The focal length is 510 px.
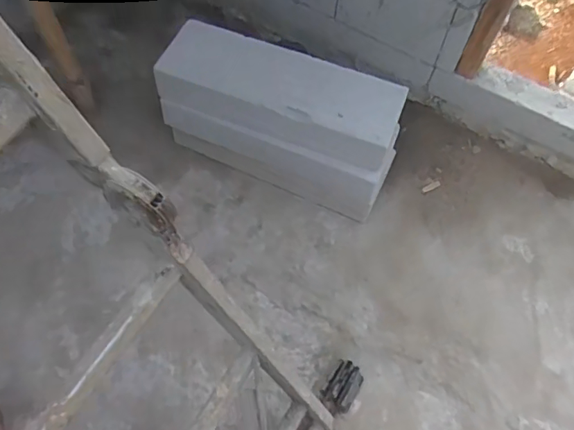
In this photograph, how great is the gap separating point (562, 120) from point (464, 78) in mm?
271

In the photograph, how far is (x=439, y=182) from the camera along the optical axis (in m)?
1.431

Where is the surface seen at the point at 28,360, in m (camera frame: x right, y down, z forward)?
(-0.592, 0.334, 1.178)

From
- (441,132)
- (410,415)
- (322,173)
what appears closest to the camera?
(410,415)

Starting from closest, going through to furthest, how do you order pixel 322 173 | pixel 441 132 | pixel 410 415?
pixel 410 415, pixel 322 173, pixel 441 132

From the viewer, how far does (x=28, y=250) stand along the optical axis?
1.330m

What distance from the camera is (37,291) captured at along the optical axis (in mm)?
1283

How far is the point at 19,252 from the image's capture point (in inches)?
52.26

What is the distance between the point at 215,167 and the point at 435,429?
2.906 ft

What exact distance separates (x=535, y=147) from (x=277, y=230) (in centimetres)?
74.4

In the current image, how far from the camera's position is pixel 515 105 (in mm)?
1361

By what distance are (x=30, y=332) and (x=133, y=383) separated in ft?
0.914

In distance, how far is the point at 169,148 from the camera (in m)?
1.507

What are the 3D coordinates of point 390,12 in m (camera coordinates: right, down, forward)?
(0.269, -0.525, 1.332)

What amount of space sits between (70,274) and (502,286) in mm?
1107

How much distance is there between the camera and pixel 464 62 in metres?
1.320

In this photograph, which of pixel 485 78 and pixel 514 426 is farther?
pixel 485 78

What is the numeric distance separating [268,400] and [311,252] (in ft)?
1.249

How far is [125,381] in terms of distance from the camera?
3.875 feet

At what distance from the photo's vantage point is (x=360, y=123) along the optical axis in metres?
1.179

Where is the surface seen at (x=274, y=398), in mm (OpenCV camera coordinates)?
(-29, 415, 1163)

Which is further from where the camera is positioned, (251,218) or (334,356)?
(251,218)

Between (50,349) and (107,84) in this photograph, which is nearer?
(50,349)
